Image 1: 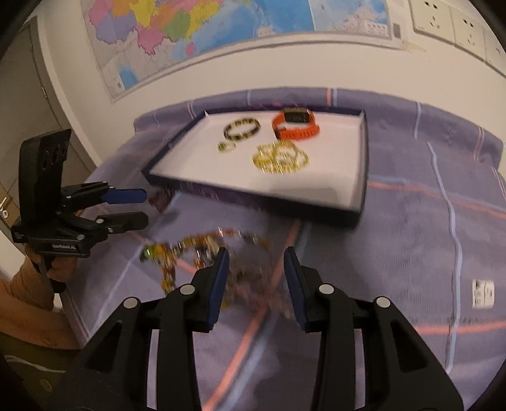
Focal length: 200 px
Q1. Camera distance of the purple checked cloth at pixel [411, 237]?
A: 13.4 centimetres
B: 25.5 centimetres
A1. A

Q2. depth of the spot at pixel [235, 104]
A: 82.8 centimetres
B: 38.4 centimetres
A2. B

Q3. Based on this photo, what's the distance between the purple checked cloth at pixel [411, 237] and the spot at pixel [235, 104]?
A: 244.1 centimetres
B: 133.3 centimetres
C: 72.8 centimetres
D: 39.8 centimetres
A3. D

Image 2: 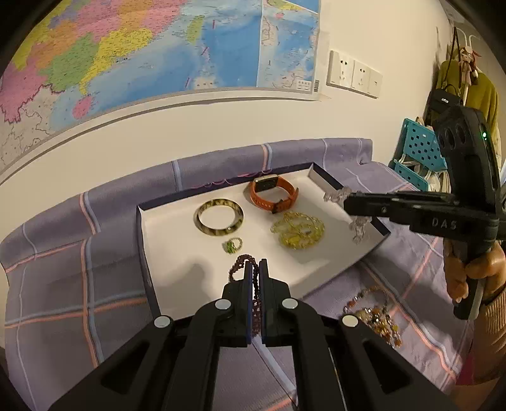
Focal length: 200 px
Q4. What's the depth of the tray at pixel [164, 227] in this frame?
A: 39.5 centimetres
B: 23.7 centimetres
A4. B

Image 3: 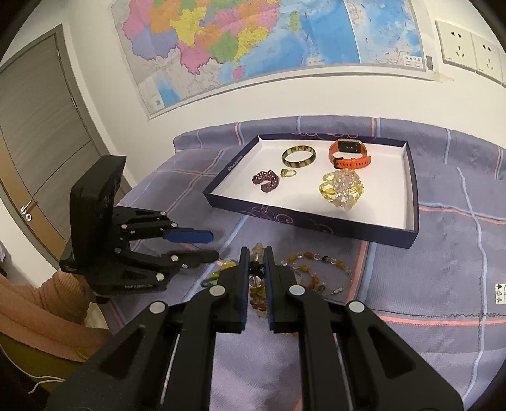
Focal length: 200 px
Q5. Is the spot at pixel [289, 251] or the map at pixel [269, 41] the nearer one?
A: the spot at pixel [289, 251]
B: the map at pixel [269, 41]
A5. A

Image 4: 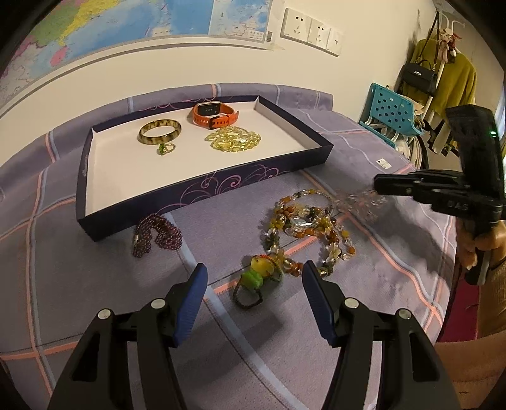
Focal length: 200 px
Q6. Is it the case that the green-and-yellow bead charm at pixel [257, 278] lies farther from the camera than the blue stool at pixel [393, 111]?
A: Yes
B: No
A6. B

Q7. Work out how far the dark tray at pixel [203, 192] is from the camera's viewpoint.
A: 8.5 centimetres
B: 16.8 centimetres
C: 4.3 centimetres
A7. B

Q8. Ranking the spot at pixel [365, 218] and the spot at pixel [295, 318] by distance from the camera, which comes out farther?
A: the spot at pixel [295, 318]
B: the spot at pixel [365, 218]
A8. B

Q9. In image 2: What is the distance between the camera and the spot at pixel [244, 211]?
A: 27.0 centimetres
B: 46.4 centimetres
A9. A

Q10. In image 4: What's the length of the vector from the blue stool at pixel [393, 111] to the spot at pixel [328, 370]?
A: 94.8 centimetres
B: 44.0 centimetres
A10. A

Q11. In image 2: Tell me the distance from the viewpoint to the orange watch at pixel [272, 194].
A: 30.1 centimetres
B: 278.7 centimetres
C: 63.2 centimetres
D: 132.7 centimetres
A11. A

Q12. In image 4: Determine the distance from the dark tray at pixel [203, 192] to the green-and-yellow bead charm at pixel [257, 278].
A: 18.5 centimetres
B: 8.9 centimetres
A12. B

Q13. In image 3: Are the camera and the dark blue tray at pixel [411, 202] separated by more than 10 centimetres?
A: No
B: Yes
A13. B

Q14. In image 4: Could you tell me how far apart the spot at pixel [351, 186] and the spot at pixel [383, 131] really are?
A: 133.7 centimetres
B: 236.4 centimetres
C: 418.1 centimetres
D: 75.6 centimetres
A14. D

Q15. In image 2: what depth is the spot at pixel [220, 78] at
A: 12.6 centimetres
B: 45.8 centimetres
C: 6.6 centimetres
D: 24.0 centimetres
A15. D

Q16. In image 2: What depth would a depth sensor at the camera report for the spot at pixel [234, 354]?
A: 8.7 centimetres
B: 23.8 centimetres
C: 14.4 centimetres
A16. C

